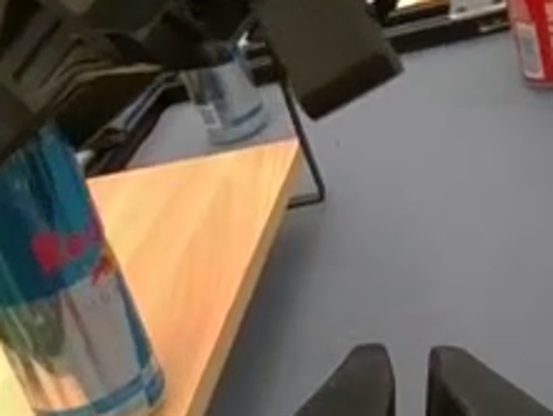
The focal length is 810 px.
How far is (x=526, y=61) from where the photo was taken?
574 millimetres

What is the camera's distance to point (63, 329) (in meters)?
0.307

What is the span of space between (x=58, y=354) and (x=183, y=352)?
7.0cm

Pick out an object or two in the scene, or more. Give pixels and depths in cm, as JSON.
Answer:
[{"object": "light-wood shelf", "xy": [188, 329], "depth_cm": 38.0}, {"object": "slim blue-and-silver can", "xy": [58, 289], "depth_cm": 30.2}]

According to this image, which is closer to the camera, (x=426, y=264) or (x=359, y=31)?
(x=359, y=31)

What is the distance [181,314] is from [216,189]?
125 millimetres

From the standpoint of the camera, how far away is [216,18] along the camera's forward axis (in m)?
0.290

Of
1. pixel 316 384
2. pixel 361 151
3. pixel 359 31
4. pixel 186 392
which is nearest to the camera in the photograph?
pixel 359 31

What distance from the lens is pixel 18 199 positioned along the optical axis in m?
0.288

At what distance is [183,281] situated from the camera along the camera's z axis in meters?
0.420

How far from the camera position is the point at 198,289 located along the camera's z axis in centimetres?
40.8

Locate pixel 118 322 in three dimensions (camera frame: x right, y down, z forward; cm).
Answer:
(-6.1, 4.5, 31.9)

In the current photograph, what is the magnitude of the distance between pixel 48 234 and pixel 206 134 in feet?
1.381

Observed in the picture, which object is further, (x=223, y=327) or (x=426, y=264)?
(x=426, y=264)

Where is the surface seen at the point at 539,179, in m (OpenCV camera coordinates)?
(0.158, -0.017, 0.477)

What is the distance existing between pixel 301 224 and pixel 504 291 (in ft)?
0.532

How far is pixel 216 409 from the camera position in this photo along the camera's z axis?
0.397 metres

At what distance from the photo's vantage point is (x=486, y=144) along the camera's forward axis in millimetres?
535
